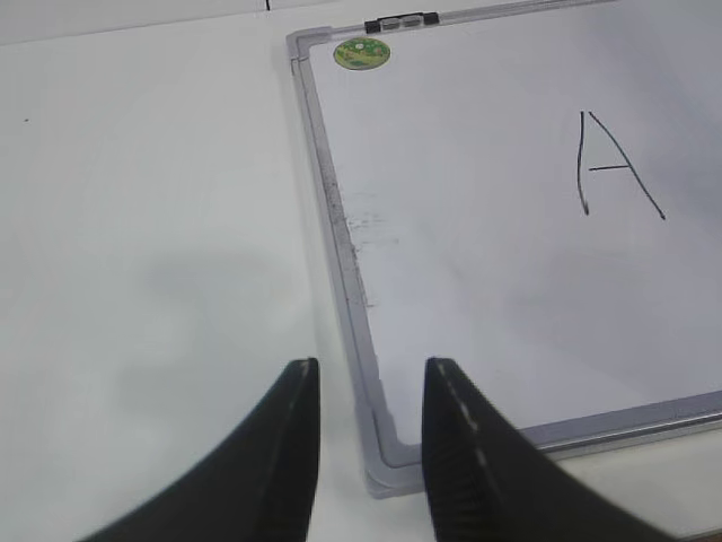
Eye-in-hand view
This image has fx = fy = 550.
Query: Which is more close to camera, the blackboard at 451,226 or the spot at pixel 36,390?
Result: the spot at pixel 36,390
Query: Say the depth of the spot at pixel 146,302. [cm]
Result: I'd estimate 38.1 centimeters.
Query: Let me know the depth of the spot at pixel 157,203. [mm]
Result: That's 441 millimeters.
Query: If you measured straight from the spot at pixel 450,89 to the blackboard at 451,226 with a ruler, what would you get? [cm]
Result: Roughly 17.1 centimeters in a straight line.
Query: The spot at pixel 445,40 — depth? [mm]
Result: 575 millimeters, roughly.
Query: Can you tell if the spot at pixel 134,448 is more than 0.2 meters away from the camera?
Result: Yes
